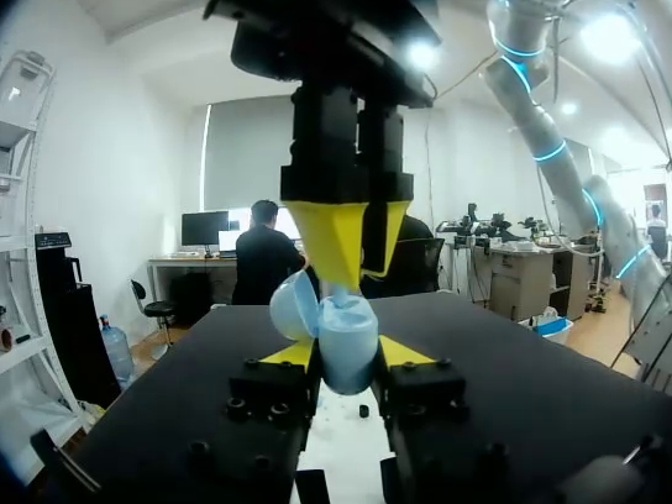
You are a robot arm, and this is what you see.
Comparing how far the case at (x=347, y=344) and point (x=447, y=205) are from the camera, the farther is point (x=447, y=205).
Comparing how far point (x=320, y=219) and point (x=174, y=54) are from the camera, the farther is point (x=174, y=54).
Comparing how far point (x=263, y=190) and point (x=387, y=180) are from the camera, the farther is point (x=263, y=190).
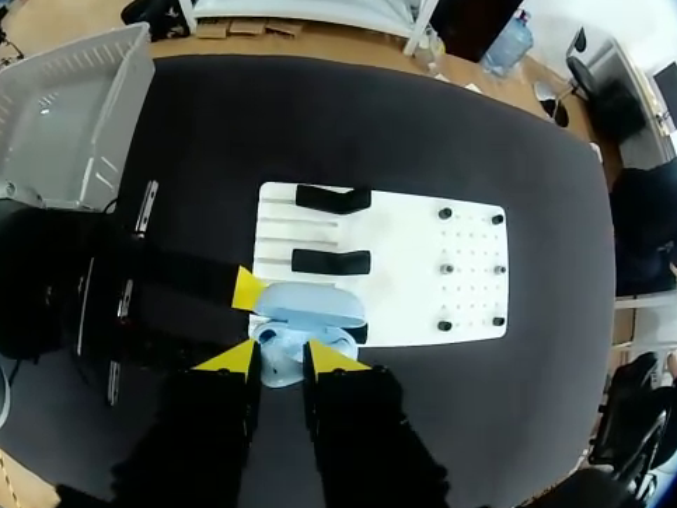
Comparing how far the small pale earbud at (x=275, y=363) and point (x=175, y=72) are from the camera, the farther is point (x=175, y=72).
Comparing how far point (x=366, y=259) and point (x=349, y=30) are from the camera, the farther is point (x=349, y=30).
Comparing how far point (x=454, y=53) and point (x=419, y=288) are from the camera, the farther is point (x=454, y=53).
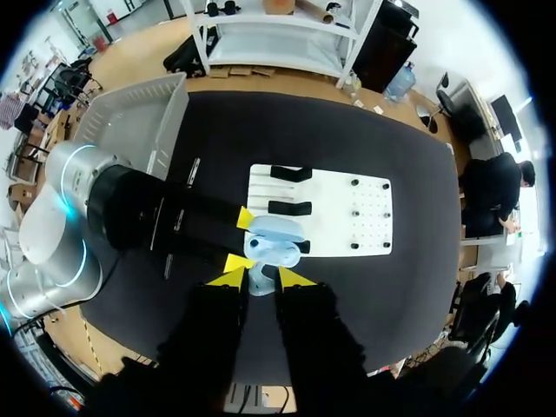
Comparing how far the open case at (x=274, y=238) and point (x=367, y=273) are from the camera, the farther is point (x=367, y=273).
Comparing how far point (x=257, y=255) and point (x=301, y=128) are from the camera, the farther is point (x=301, y=128).
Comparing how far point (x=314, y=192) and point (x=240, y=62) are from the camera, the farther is point (x=240, y=62).
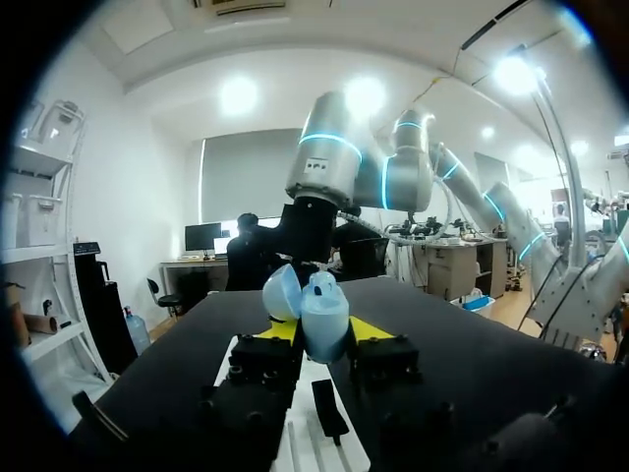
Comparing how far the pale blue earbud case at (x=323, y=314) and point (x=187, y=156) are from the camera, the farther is point (x=187, y=156).
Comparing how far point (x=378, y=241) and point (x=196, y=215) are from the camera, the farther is point (x=196, y=215).
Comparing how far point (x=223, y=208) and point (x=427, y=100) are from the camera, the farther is point (x=223, y=208).
